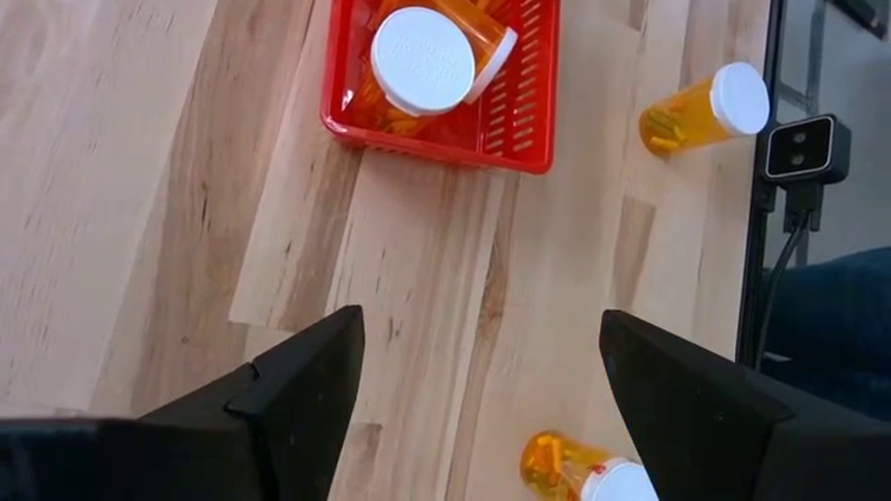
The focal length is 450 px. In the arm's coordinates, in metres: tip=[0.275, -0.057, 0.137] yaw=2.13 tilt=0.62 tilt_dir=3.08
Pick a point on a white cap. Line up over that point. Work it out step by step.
White cap: at (422, 54)
Spot straight below the gripper: (364, 326)
Error right in the image ≈ 0.005 m
Error up in the image ≈ 0.114 m
Image right, in the arm's axes = (cos(yaw), sin(yaw)) = (cos(2.13), sin(2.13)) = (-0.531, 0.848)
Image up, in the arm's axes = (-sin(yaw), cos(yaw)) = (-0.848, -0.531)
Move = error right × image right + error up × image up = 0.005 × (-0.531, 0.848) + 0.114 × (-0.848, -0.531) = (-0.099, -0.056) m
New position = tip + move = (0.275, -0.057) + (-0.099, -0.056) = (0.176, -0.113) m
Length of the move = √((-0.099)² + (-0.056)²) = 0.114 m
Already lined up (within 0.02 m)? 0.114 ≥ 0.02, so no
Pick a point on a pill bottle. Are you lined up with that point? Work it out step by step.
Pill bottle: at (716, 112)
Spot straight below the gripper: (364, 326)
Error right in the image ≈ 0.196 m
Error up in the image ≈ 0.127 m
Image right, in the arm's axes = (cos(yaw), sin(yaw)) = (cos(2.13), sin(2.13)) = (-0.531, 0.848)
Image up, in the arm's axes = (-sin(yaw), cos(yaw)) = (-0.848, -0.531)
Move = error right × image right + error up × image up = 0.196 × (-0.531, 0.848) + 0.127 × (-0.848, -0.531) = (-0.212, 0.099) m
New position = tip + move = (0.275, -0.057) + (-0.212, 0.099) = (0.063, 0.042) m
Length of the move = √((-0.212)² + 0.099²) = 0.234 m
Lined up (within 0.02 m)? 0.234 ≥ 0.02, so no
